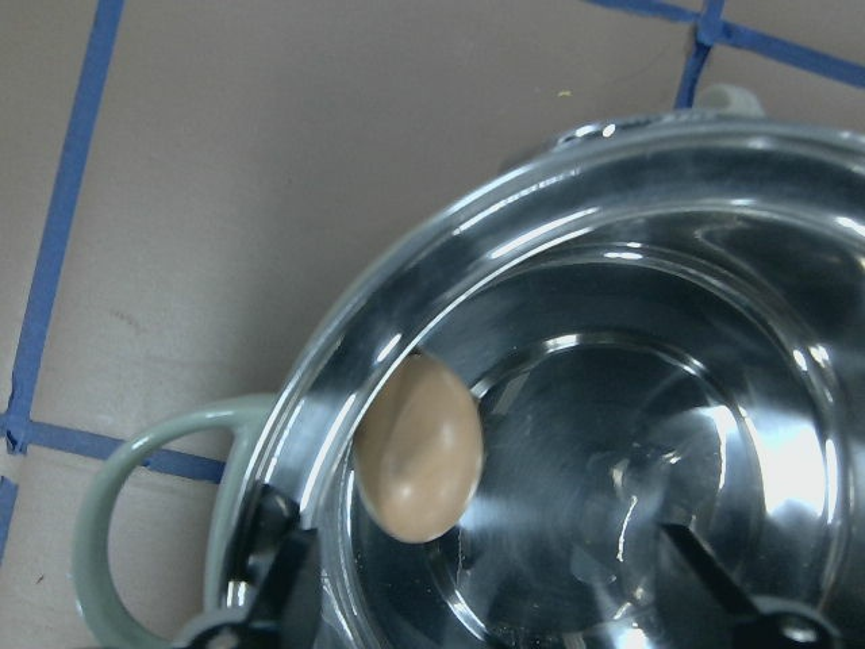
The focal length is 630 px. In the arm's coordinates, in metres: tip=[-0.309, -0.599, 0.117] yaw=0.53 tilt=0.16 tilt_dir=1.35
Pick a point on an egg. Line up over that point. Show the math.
Egg: at (419, 436)
Spot straight below the gripper: (461, 504)
Offset right in the image ≈ -0.013 m
Offset up in the image ≈ 0.023 m
Image right, in the arm's axes = (cos(yaw), sin(yaw)) = (cos(0.53), sin(0.53)) = (0.863, 0.506)
Image up, in the arm's axes = (-sin(yaw), cos(yaw)) = (-0.506, 0.863)
Move = offset right × image right + offset up × image up = -0.013 × (0.863, 0.506) + 0.023 × (-0.506, 0.863) = (-0.023, 0.013) m
Target = tip + move = (-0.309, -0.599) + (-0.023, 0.013) = (-0.332, -0.586) m
Distance to move = √((-0.023)² + 0.013²) = 0.026 m
Lined up to begin with (within 0.02 m)? 0.026 ≥ 0.02, so no
